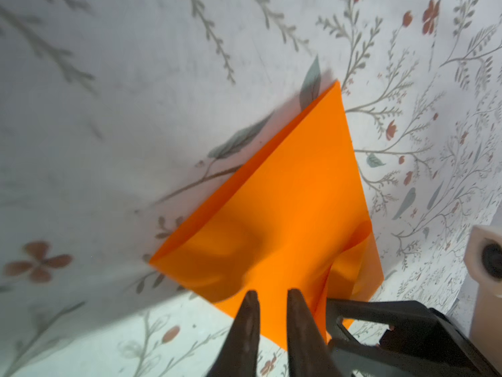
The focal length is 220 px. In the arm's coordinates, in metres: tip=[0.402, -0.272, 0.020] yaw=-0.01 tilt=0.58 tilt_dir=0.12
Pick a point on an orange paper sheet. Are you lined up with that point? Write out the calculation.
Orange paper sheet: pixel (279, 232)
Spot straight below the gripper: (254, 276)
Gap right in the picture ≈ 0.014 m
Gap up in the picture ≈ 0.018 m
Picture right, in the arm's axes = (cos(yaw), sin(yaw)) = (cos(-0.01), sin(-0.01)) = (1.000, -0.010)
Picture up, in the arm's axes = (-sin(yaw), cos(yaw)) = (0.010, 1.000)
Move = gap right * picture right + gap up * picture up = 0.014 * (1.000, -0.010) + 0.018 * (0.010, 1.000) = (0.014, 0.018) m
Goal = tip + move = (0.402, -0.272) + (0.014, 0.018) = (0.416, -0.254) m
Length of the move = sqrt(0.014^2 + 0.018^2) = 0.023 m
Lined up (within 0.02 m)? 0.023 >= 0.02, so no
